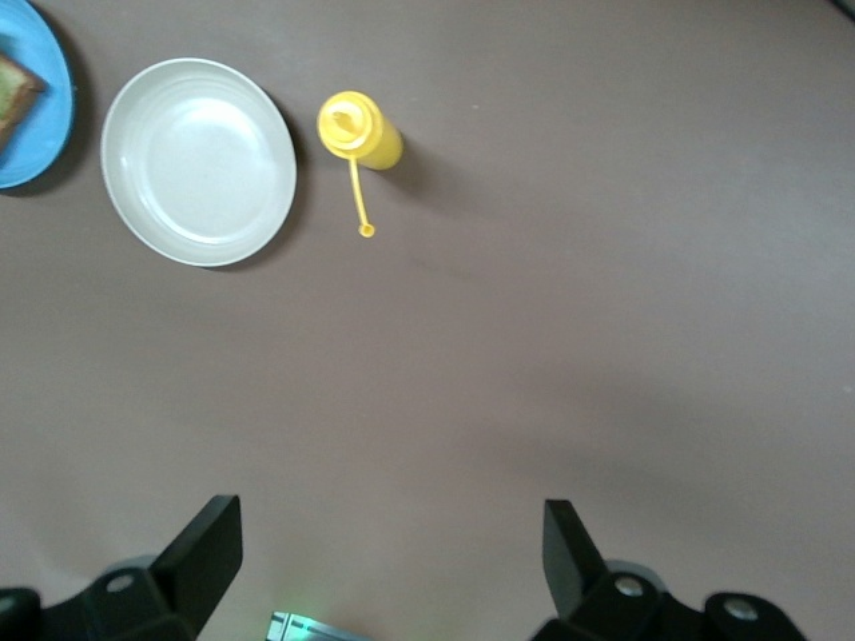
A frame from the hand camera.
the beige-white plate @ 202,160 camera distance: 52.4cm.
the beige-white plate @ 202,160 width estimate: 19.6cm.
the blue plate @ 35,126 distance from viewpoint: 53.1cm.
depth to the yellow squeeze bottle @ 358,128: 37.0cm.
